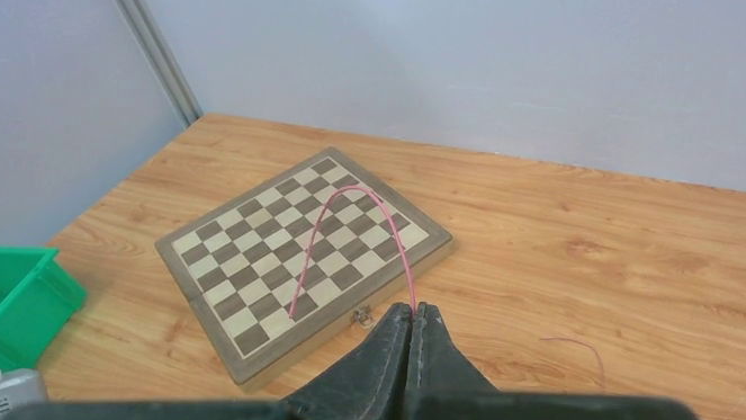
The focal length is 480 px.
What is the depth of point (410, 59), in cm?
66.5
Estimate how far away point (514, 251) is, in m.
0.58
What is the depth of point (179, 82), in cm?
87.9
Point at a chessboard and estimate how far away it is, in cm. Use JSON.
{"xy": [234, 255], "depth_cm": 60.6}
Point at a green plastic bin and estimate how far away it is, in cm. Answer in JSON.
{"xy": [26, 296], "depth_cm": 54.0}
